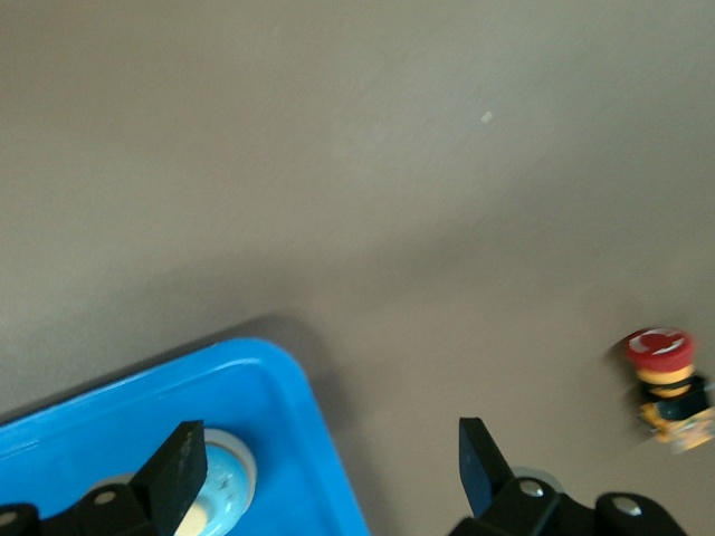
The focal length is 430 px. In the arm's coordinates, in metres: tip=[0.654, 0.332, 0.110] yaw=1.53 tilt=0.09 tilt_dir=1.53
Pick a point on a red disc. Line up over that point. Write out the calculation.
Red disc: pixel (656, 348)
Going straight down, the gripper lands at: (325, 342)
Offset right in the picture: about 0.216 m
Offset up in the picture: about -0.008 m
Picture right, in the arm's axes = (cos(yaw), sin(yaw)) = (cos(1.53), sin(1.53)) = (0.041, 0.999)
Picture up, in the arm's axes = (-sin(yaw), cos(yaw)) = (-0.999, 0.041)
Move = offset right * picture right + offset up * picture up = 0.216 * (0.041, 0.999) + (-0.008) * (-0.999, 0.041) = (0.017, 0.215) m
New position = tip + move = (0.654, 0.332) + (0.017, 0.215) = (0.671, 0.547) m
Distance to move = sqrt(0.017^2 + 0.215^2) = 0.216 m
Lined up already (within 0.02 m)? 0.216 >= 0.02, so no
